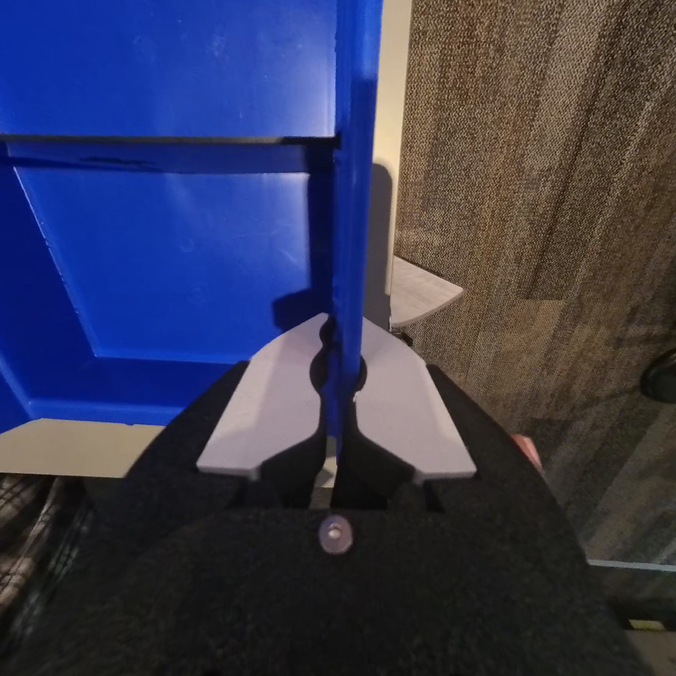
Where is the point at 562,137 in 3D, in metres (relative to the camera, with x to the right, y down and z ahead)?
(0.580, -0.516, 0.732)

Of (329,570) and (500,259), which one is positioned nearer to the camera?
(329,570)

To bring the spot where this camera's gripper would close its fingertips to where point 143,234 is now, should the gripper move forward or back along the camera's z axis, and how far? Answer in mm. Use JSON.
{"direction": "forward", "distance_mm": 32}

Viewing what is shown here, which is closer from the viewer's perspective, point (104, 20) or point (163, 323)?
point (104, 20)

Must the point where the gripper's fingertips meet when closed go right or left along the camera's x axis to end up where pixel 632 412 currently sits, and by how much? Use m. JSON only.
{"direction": "right", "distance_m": 1.142}

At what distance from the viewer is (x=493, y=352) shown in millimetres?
1022

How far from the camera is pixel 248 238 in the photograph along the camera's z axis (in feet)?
0.566

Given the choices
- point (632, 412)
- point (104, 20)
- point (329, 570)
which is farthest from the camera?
point (632, 412)

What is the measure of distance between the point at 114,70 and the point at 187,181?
0.180ft

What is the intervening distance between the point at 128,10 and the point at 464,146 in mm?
838

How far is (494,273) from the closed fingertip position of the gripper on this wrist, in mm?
921

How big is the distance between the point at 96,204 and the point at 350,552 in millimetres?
222

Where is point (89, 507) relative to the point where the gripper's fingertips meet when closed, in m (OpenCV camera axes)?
(-0.398, 0.281, 0.310)

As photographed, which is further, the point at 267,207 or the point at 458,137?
the point at 458,137

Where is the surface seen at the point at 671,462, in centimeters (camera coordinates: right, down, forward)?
(141.2, 52.7, 120.2)

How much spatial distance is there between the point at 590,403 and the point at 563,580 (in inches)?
55.89

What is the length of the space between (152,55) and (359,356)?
0.179 m

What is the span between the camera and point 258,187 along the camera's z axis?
16.0cm

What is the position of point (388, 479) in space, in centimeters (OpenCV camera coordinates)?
(1.2, 3.4, 6.8)

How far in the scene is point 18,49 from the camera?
0.456 ft

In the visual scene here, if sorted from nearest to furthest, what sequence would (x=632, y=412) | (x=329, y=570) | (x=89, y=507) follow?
(x=329, y=570), (x=89, y=507), (x=632, y=412)

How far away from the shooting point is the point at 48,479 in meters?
0.430

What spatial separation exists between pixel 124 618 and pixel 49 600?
55.9 cm

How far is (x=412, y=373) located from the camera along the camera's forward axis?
91 millimetres

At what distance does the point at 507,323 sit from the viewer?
96.7 cm

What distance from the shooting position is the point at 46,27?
13.5cm

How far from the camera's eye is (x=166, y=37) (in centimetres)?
13.5
